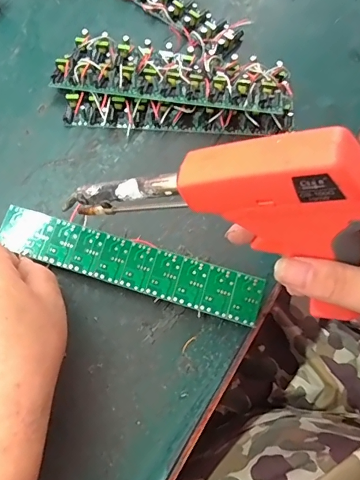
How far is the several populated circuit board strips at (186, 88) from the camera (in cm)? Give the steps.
Edges: (51, 74), (292, 105)
True span ≈ 22.2 cm
Apparent span = sqrt((292 - 51)^2 + (105 - 74)^2) = 243 px
Focal length ≈ 410 px
Depth = focal length * true span / apparent span = 410 * 22.2 / 243 = 37.5 cm
